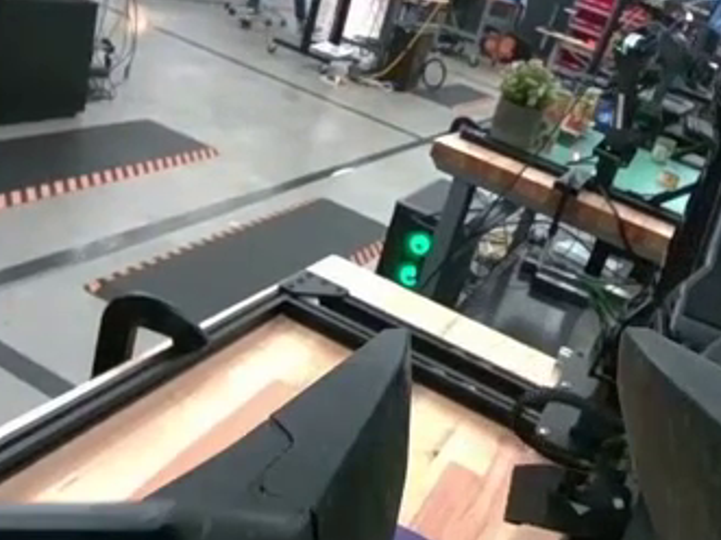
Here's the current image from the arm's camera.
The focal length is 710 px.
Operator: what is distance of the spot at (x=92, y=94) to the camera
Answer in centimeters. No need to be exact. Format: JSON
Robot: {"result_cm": 403}
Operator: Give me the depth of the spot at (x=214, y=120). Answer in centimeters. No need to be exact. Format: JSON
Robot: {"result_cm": 424}
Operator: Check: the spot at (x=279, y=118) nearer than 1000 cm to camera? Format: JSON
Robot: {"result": true}
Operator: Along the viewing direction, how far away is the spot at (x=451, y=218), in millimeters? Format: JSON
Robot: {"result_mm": 2045}
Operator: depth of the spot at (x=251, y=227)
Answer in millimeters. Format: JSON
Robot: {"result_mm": 3090}
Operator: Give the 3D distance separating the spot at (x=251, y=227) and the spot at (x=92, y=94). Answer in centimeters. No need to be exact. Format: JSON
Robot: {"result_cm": 157}
